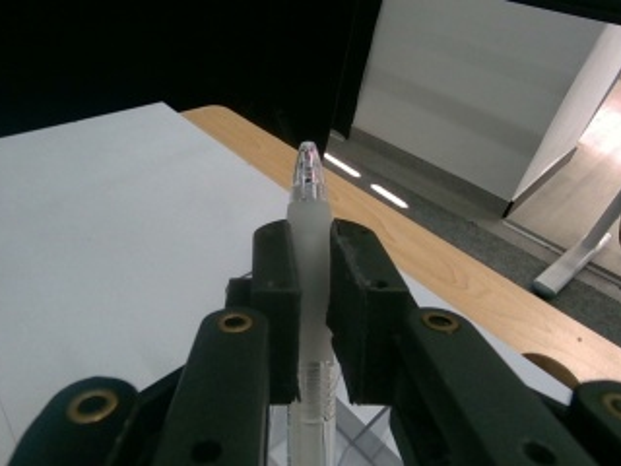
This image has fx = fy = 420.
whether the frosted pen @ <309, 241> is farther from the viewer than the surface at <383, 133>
no

